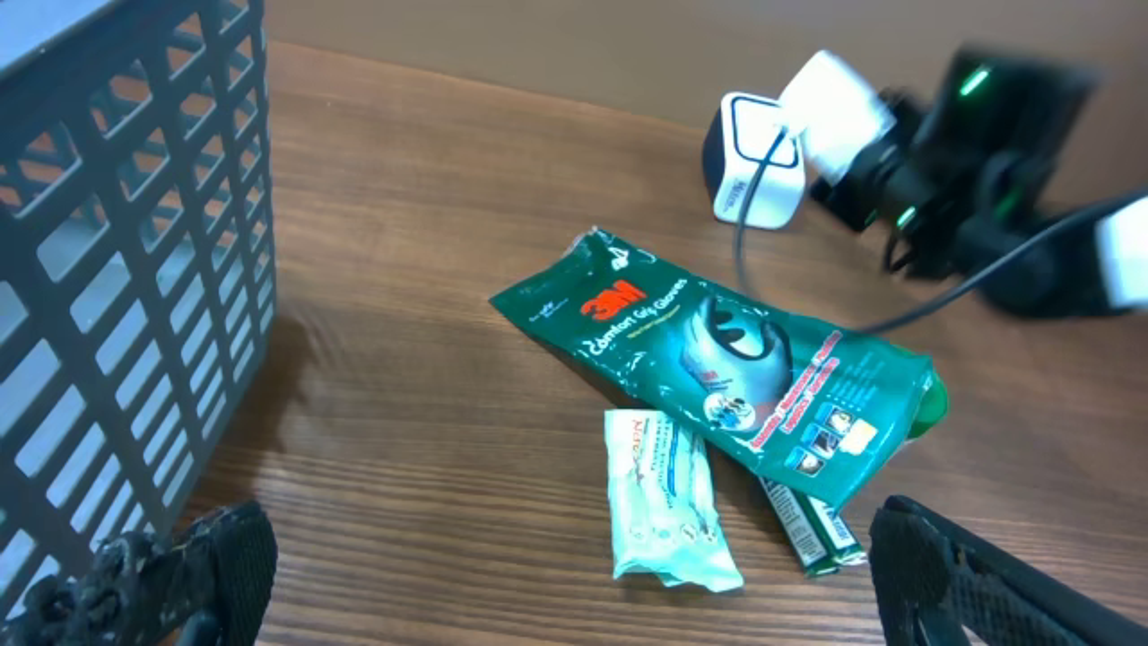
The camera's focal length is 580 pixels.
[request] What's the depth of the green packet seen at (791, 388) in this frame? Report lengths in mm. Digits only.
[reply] 374
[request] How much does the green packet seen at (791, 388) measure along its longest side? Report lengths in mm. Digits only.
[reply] 299
